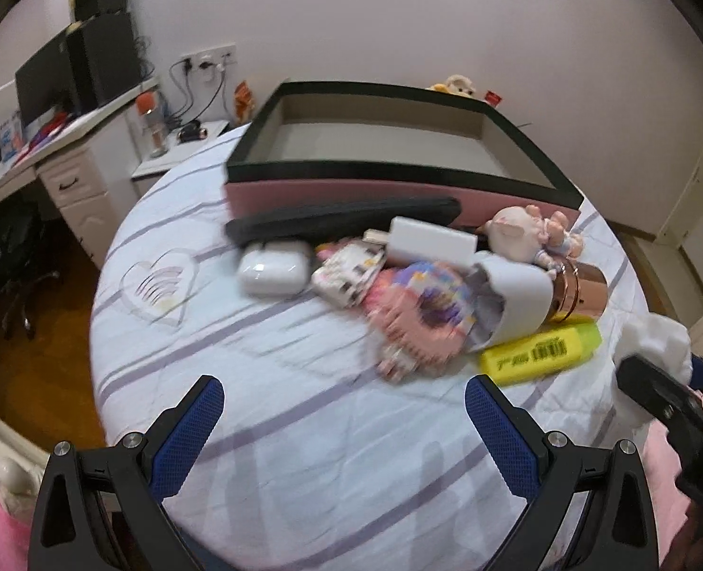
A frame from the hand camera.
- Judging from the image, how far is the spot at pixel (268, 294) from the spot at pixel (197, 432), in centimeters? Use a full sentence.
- The Euclidean distance from the spot at pixel (268, 294) to the spot at pixel (197, 432) measures 9.9 cm.
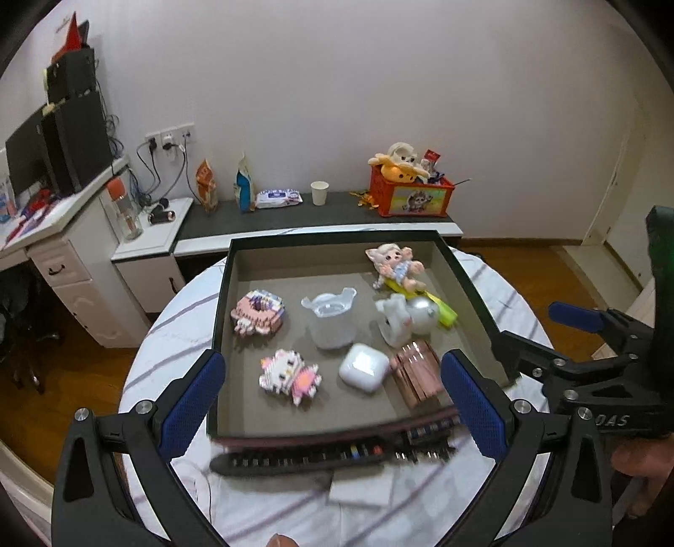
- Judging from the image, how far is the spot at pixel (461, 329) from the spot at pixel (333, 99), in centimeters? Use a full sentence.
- The Euclidean distance from the spot at pixel (461, 329) to the spot at pixel (333, 99) measures 99.9 cm.
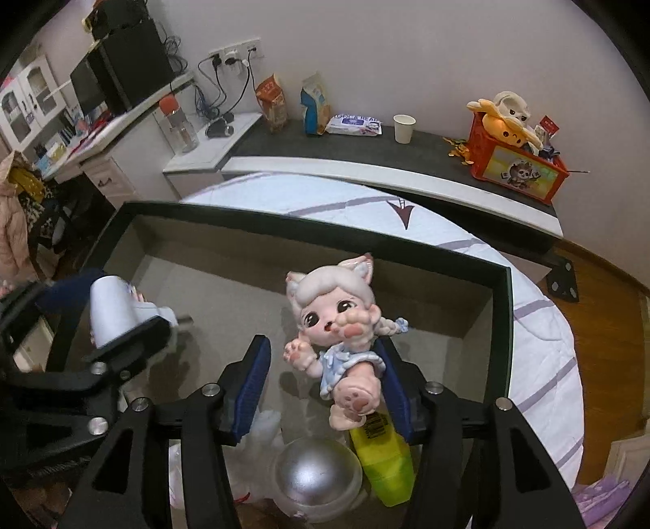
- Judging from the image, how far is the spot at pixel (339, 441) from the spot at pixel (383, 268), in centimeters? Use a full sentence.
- The Euclidean distance from the spot at pixel (339, 441) to the spot at pixel (383, 268) measures 10.0 cm.
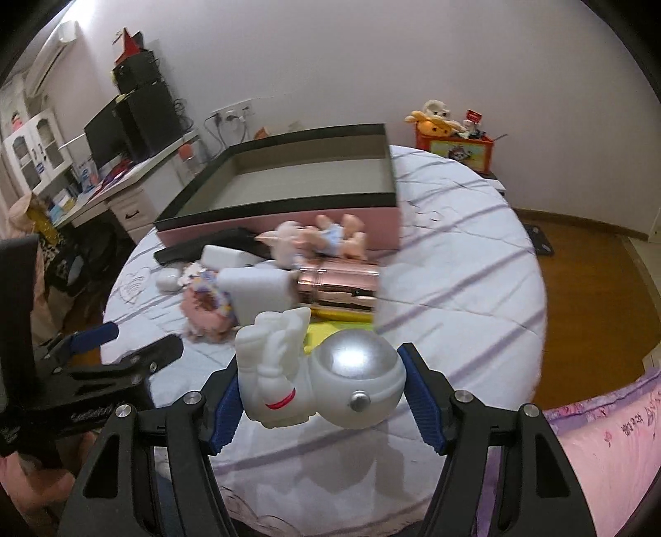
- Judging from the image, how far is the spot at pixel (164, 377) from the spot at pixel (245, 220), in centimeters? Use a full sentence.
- The Euclidean distance from the spot at pixel (164, 377) to the spot at pixel (245, 220) measures 16.5 cm.
